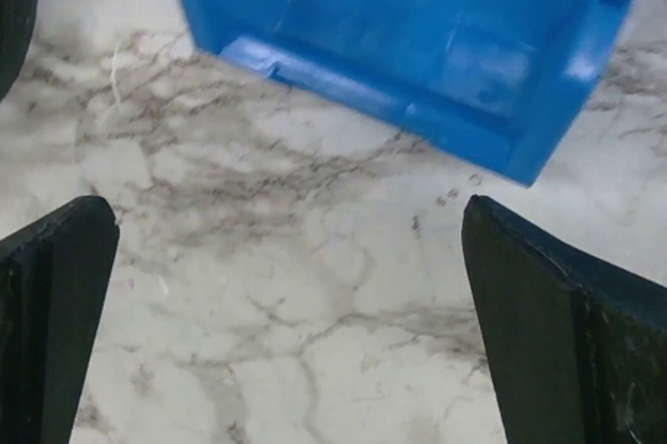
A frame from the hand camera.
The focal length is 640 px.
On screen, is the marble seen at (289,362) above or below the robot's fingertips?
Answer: below
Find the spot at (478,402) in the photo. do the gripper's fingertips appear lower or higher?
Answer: higher
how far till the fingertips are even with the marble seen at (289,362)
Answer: 0.037 m
